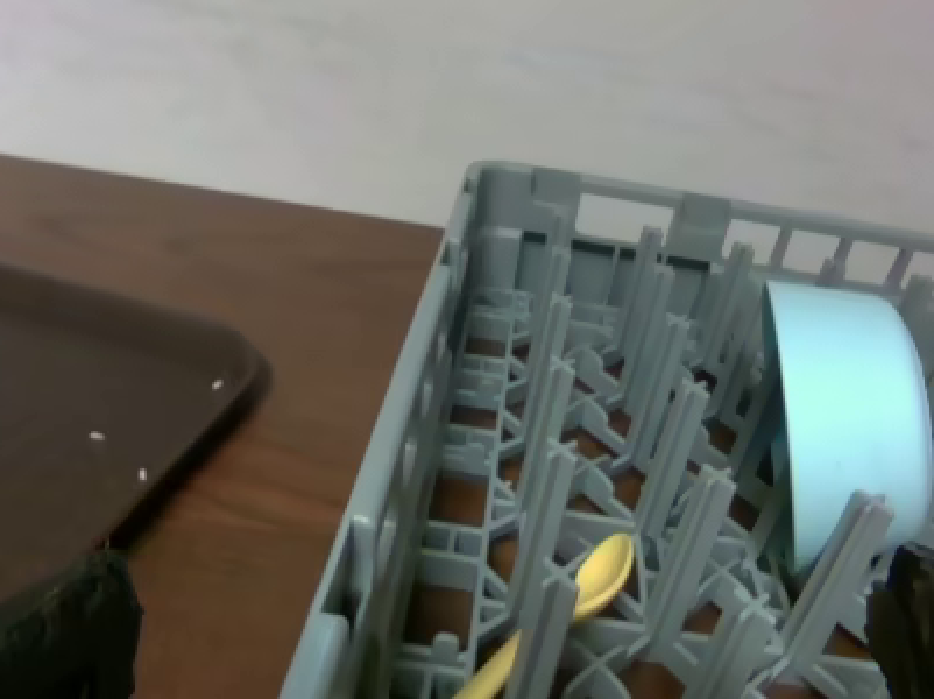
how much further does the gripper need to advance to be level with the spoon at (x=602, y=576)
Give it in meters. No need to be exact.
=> About 0.14 m.
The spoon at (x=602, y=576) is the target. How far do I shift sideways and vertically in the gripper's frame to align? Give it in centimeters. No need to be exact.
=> It's 4 cm right and 12 cm down in the gripper's frame.
